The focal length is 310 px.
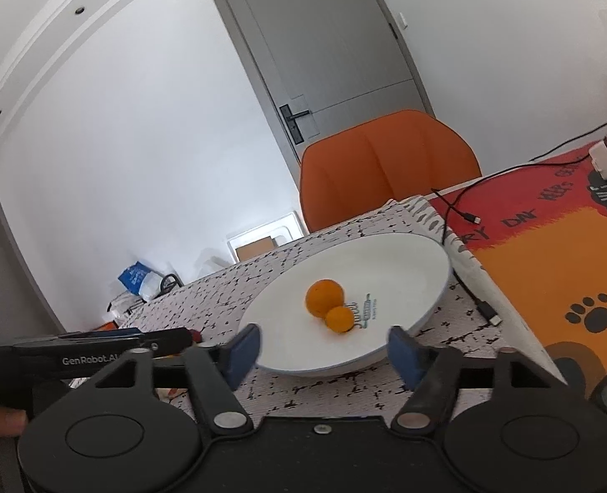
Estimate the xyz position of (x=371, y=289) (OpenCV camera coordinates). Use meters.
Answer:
(0.069, 0.045, 0.314)

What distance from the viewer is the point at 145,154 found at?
1.752 metres

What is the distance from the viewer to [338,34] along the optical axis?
143.5cm

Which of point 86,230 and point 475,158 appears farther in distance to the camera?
point 86,230

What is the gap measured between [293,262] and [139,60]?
1.911 metres

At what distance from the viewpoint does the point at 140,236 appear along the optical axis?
6.419 ft

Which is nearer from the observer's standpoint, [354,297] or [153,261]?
[354,297]

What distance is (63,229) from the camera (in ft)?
6.444

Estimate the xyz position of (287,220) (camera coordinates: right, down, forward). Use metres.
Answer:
(-0.095, -0.153, 1.816)

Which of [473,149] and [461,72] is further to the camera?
[473,149]

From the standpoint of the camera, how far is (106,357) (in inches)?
6.13

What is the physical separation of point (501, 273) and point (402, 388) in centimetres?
15.3

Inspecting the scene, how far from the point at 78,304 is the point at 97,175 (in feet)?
3.984

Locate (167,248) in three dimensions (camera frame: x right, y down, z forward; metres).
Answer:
(-0.918, 0.009, 1.971)

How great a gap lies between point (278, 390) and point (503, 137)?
115.3cm

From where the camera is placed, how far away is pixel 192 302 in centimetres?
52.9

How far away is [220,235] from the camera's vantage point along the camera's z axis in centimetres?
191.1

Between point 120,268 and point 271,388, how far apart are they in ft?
7.411

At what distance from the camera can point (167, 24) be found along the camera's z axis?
1441 millimetres

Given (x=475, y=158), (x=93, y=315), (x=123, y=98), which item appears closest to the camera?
(x=475, y=158)

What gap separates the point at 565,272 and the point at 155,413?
0.304m

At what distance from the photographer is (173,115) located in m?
1.657

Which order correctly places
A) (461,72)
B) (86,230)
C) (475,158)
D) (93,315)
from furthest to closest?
(93,315), (86,230), (461,72), (475,158)
